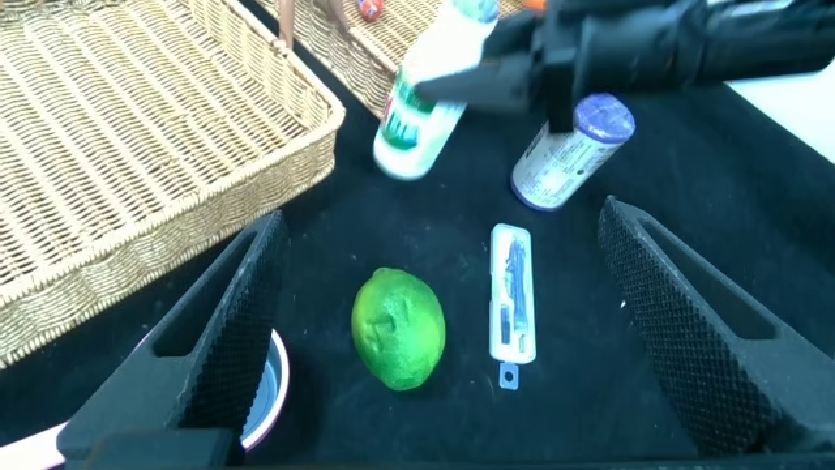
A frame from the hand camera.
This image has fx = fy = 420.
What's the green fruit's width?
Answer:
6.4 cm
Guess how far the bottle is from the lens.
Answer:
30.4 cm
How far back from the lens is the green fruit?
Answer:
27.3 cm
